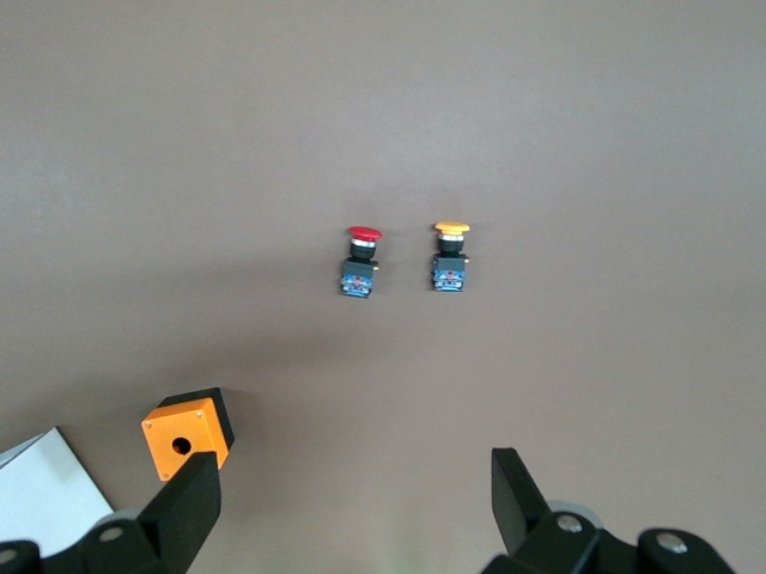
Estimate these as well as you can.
Prompt: Along the gripper's pointing direction, how far is the fingertip plane from the red-capped button?
Response: approx. 36.4 cm

